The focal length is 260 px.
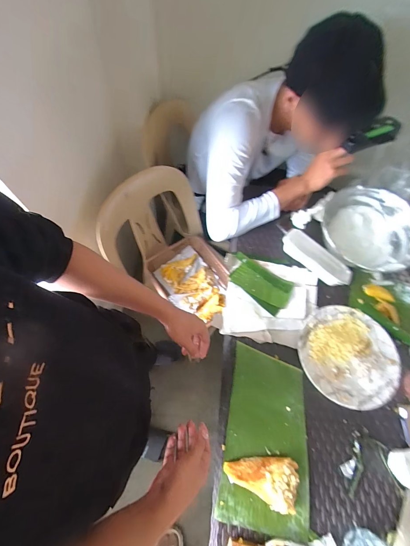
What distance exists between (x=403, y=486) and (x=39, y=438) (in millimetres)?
661

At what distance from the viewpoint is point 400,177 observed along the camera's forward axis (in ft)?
2.312

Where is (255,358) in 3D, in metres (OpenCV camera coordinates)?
(0.113, 0.200, 0.619)

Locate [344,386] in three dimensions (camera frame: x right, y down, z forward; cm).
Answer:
(30.4, 24.9, 60.2)

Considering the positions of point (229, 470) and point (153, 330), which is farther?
point (153, 330)

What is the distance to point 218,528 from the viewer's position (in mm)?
499

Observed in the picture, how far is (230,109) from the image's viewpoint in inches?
23.61

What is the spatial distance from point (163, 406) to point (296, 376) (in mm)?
759

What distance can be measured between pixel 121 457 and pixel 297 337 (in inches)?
17.51

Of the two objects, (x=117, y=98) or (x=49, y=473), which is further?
(x=117, y=98)

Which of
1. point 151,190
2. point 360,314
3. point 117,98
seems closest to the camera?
point 117,98

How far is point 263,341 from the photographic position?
2.078 ft

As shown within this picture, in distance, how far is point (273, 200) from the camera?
69.8 cm

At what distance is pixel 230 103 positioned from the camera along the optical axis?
600 mm

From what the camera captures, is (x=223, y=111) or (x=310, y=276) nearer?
(x=223, y=111)

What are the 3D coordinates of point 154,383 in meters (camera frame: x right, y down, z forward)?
(-0.242, 0.511, 1.187)

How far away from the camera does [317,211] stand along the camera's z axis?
72.5 centimetres

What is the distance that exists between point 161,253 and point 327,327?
2.016ft

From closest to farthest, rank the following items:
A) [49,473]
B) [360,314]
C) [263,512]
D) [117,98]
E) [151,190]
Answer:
[49,473], [263,512], [117,98], [360,314], [151,190]

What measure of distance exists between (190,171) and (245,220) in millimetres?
316

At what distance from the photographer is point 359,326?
2.125 feet

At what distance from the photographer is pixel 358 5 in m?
0.499

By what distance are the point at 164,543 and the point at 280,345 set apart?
0.954 meters
